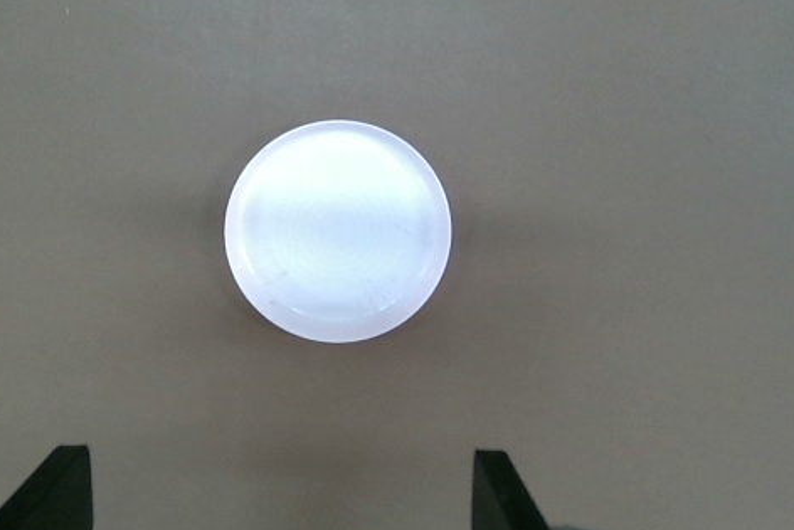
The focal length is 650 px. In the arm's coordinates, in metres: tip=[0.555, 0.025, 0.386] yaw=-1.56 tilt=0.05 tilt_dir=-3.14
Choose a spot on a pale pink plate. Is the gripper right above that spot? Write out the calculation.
Pale pink plate: pixel (338, 231)
Going straight down, the gripper lands at: (313, 225)
Gap right in the image ≈ 0.021 m
Gap up in the image ≈ -0.005 m
Image right, in the arm's axes = (cos(yaw), sin(yaw)) = (cos(-1.56), sin(-1.56)) = (0.011, -1.000)
Image up, in the arm's axes = (-sin(yaw), cos(yaw)) = (1.000, 0.011)
Move = gap right × image right + gap up × image up = 0.021 × (0.011, -1.000) + (-0.005) × (1.000, 0.011) = (-0.005, -0.021) m
New position = tip + move = (0.555, 0.025) + (-0.005, -0.021) = (0.550, 0.004) m
Length of the move = √((-0.005)² + (-0.021)²) = 0.022 m
Lined up (within 0.02 m)? 0.022 ≥ 0.02, so no
